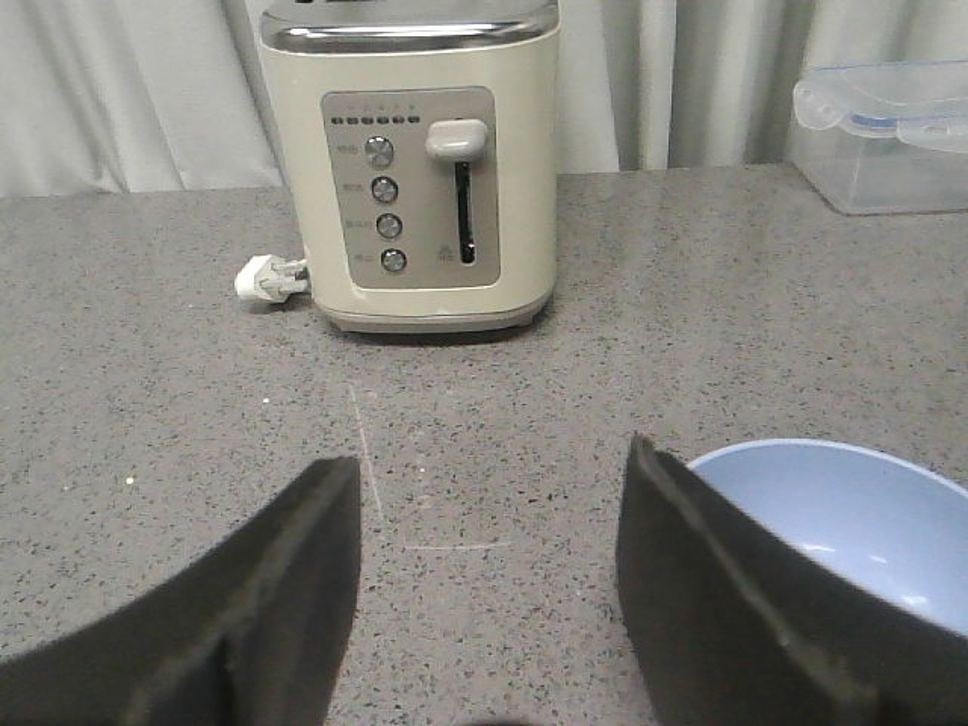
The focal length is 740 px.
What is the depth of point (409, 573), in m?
0.310
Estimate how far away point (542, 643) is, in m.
0.282
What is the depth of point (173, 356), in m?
0.446
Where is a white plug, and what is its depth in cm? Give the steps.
Position in the image: (266, 279)
Opposite edges: (271, 256), (271, 301)
Size in pixels = 301 - 256 = 45 px
Real size ≈ 2.9 cm
Depth = focal length × real size / size in pixels = 740 × 2.9 / 45 = 47.7 cm
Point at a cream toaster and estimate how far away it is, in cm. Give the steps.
Position in the image: (415, 105)
Opposite edges: (286, 166), (554, 166)
Size in pixels = 554 - 286 = 268 px
Real size ≈ 13.9 cm
Depth = focal length × real size / size in pixels = 740 × 13.9 / 268 = 38.4 cm
